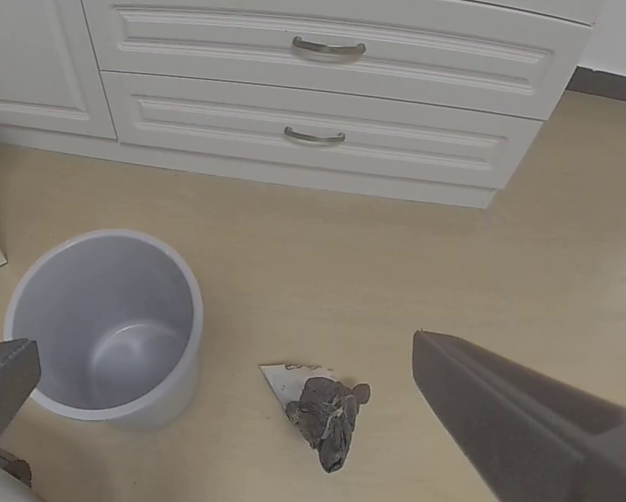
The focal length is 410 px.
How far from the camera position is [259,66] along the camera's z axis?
592mm

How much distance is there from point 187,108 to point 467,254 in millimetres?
609

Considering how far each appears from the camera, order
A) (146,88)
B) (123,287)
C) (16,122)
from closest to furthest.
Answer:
(123,287), (146,88), (16,122)

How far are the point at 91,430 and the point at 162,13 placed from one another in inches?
25.50

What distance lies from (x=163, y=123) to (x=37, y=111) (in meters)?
0.300

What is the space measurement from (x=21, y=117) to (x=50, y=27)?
28.7 cm

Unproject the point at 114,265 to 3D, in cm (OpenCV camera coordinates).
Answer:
(-26.1, 2.9, 50.9)

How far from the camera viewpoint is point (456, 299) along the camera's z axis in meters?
0.768

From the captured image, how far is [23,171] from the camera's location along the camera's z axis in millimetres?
768

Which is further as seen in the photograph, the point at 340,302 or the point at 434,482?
the point at 340,302

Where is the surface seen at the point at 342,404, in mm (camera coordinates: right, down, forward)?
(39, 184, 500)

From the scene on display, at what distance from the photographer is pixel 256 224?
0.797m

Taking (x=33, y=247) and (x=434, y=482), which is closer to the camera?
(x=434, y=482)

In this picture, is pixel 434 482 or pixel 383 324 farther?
pixel 383 324

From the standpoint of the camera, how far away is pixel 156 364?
0.624 meters

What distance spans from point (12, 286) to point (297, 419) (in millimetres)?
553

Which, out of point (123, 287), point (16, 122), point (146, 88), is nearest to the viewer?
point (123, 287)

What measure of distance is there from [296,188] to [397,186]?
8.10 inches

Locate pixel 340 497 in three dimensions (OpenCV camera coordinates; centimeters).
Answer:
(5.0, 35.3, 57.4)

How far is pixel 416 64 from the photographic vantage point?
0.579m

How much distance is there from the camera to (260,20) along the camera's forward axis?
1.717ft

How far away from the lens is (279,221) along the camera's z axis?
0.807m

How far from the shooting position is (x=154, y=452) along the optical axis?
56.1 cm
